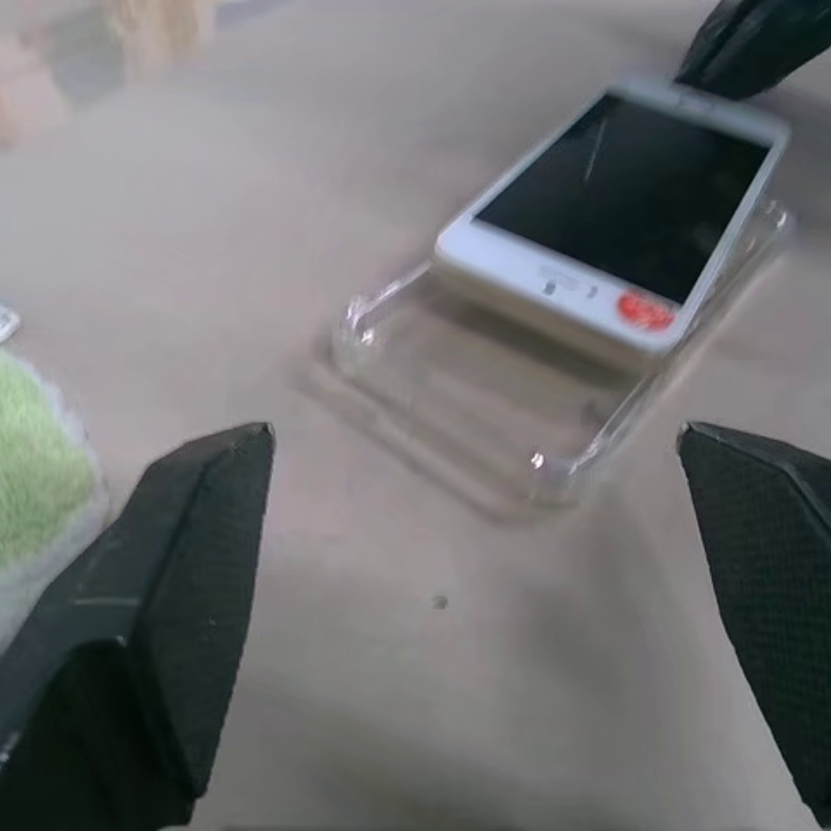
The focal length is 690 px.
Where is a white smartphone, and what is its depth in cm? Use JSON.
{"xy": [577, 243], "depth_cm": 15.2}
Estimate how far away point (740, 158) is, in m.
0.182
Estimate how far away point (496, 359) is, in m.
0.147
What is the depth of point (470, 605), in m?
0.110
